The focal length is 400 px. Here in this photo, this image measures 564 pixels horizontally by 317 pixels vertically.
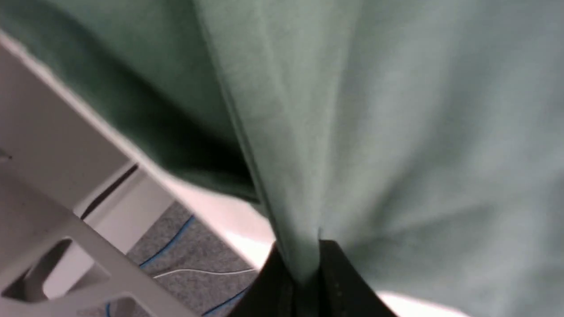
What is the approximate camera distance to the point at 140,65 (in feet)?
0.373

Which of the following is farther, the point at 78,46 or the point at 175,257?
the point at 175,257

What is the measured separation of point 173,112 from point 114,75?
0.061 ft

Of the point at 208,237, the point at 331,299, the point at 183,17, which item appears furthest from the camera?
the point at 208,237

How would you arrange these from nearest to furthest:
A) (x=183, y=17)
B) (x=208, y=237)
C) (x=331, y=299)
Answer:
(x=331, y=299), (x=183, y=17), (x=208, y=237)

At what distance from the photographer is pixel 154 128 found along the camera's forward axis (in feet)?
0.403

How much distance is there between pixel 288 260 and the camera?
9.6 centimetres

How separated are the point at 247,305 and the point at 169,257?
0.999 m

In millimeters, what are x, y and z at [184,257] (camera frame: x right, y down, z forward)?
(-244, 249, 1020)

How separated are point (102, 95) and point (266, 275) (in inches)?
2.75

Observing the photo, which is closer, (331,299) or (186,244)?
(331,299)

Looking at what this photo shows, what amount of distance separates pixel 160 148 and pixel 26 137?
29.7 centimetres

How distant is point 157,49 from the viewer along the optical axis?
11.1 cm

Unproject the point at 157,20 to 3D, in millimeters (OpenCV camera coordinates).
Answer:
(-33, -36, 108)

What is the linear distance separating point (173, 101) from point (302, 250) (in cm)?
5.7

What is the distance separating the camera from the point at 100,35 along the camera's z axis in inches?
4.38

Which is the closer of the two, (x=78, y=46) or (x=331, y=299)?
(x=331, y=299)

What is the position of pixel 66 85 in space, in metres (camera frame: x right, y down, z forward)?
(-0.059, -0.020, 0.114)

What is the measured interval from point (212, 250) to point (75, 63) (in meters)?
0.950

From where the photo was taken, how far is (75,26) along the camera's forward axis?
0.110 meters

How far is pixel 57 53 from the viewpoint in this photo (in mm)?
111

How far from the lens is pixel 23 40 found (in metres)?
0.109

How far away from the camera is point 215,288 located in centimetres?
105.8
